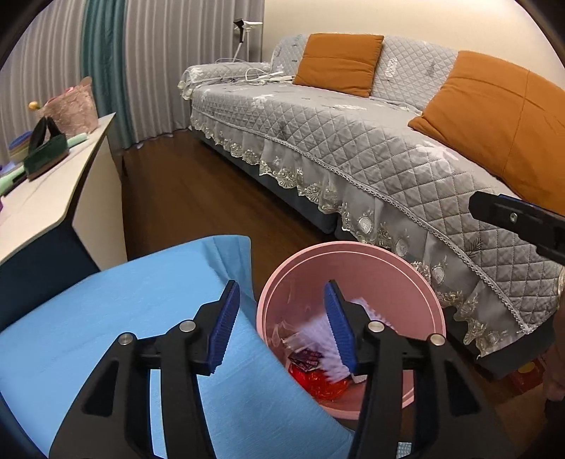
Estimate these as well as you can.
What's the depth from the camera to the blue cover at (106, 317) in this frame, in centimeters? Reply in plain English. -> From where the picture was taken, the blue cover at (106, 317) is about 16.0 cm away.
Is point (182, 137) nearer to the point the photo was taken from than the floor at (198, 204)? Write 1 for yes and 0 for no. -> 0
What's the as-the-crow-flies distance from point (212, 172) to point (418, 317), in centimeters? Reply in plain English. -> In the real scene, point (212, 172) and point (418, 317) are separated by 108.6 cm, point to point.
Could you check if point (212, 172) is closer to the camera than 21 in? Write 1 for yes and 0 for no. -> 0
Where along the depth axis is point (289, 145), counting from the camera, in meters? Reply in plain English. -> The estimated depth of point (289, 145) from the camera is 0.604 m.
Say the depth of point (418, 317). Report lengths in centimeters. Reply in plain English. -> Measured from the camera, point (418, 317) is 25.9 cm away.
